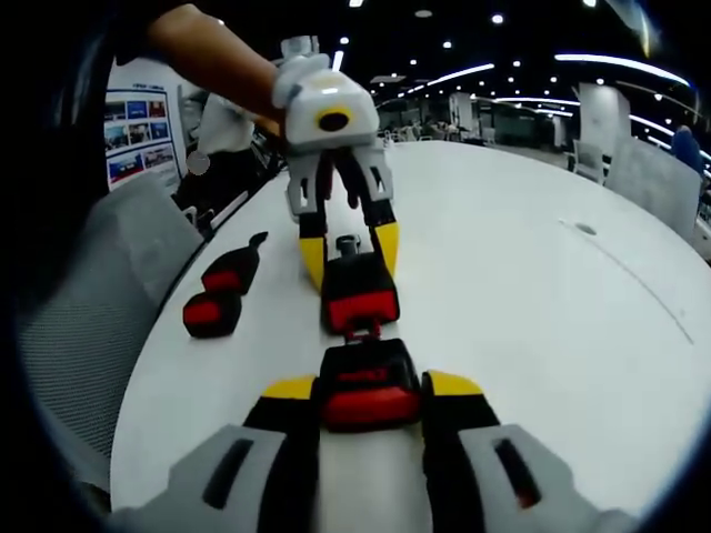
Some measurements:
Compute the depth of pixel (392, 92) in camera coordinates.
A. 428.7 inches B. 289.9 inches C. 634.0 inches D. 196.1 inches
D. 196.1 inches
Pixel (517, 412) to pixel (392, 92), how far?
A. 1141.6 inches B. 561.5 inches C. 276.2 inches D. 2320.9 inches
C. 276.2 inches
How far back from the lens is pixel (411, 87)?
A. 565.0 inches B. 187.0 inches C. 982.1 inches D. 325.1 inches
B. 187.0 inches
Tell me the distance from the viewpoint to pixel (316, 178).
A. 4.2 inches B. 7.4 inches
B. 7.4 inches
How far does pixel (411, 87) sit from pixel (423, 265)?
A. 2108.0 inches B. 534.9 inches C. 269.5 inches D. 1061.9 inches
C. 269.5 inches
Let me know the depth of pixel (517, 412).
A. 6.5 inches B. 3.6 inches C. 2.0 inches
B. 3.6 inches
Is the distance from the camera to pixel (290, 230) smaller than the distance from the camera to pixel (423, 265)?
A. No B. Yes
A. No
